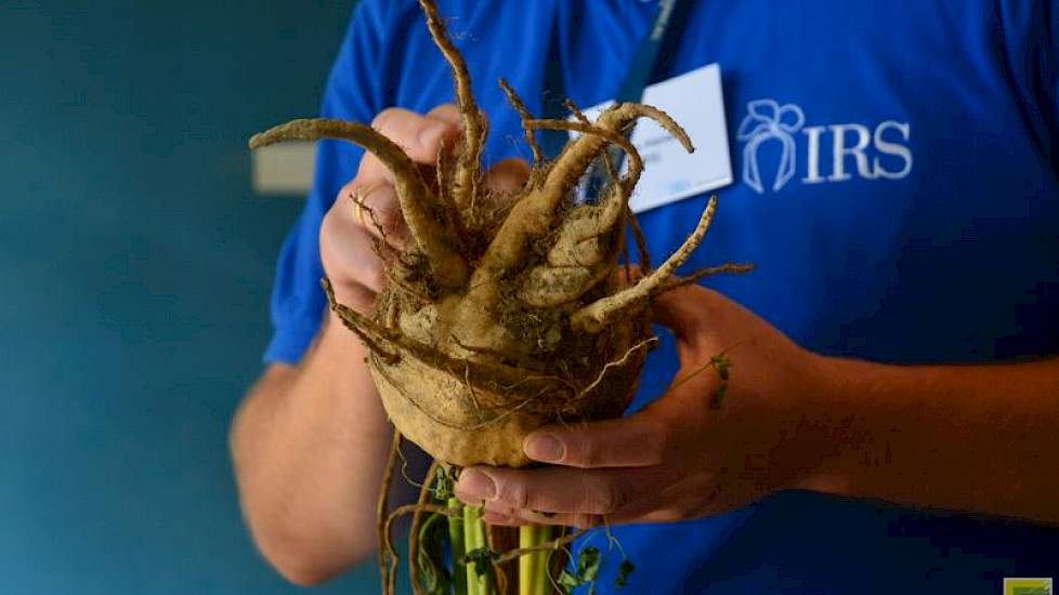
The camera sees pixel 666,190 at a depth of 60.4 centimetres.
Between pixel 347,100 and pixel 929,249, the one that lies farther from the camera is pixel 347,100.
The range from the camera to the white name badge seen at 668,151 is 61.0 centimetres.
